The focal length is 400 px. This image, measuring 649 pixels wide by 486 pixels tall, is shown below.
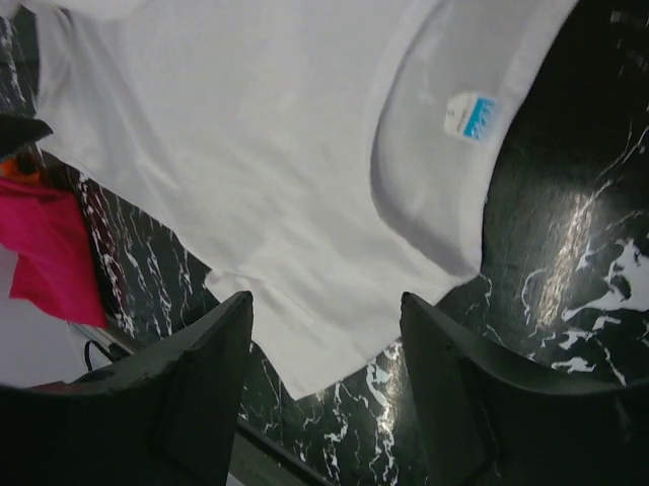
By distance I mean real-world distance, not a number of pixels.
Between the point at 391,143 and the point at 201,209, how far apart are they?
22.9cm

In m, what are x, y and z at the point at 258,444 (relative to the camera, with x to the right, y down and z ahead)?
(-0.096, 0.270, 0.538)

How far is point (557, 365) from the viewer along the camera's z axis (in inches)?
9.64

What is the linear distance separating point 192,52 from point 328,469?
17.85 inches

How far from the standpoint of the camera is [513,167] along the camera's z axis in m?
0.22

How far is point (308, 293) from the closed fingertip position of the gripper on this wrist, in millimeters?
209

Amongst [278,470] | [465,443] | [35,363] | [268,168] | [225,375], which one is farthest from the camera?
[35,363]

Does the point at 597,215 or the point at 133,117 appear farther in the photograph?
the point at 133,117

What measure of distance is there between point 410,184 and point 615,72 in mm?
117

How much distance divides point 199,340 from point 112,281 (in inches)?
24.21

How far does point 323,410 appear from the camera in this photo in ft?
1.36

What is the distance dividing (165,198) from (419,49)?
32.0 centimetres

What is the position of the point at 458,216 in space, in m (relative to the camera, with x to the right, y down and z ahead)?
(0.081, -0.019, 0.246)

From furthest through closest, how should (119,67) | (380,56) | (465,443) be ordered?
(119,67) > (380,56) > (465,443)

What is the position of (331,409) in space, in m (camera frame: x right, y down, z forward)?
(0.003, 0.166, 0.406)

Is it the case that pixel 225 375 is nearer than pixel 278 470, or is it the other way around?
pixel 225 375

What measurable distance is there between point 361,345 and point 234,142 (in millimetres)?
206

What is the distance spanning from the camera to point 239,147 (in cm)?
33.7

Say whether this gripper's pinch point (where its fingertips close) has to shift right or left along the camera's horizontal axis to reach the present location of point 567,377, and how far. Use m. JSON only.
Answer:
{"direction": "right", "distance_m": 0.046}

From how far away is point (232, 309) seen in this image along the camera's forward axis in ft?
0.39

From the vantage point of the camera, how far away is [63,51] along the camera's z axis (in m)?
0.45

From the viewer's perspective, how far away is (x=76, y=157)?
0.53 m

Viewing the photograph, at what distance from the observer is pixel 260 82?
29.7 centimetres

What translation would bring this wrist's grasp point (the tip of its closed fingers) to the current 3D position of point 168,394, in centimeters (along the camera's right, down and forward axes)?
(-2.7, 0.7, -7.9)

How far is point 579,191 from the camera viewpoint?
0.664 feet

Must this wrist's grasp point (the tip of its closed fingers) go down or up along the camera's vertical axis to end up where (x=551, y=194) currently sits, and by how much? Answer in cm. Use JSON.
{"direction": "up", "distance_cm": 4.7}

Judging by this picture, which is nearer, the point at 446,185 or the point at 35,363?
the point at 446,185
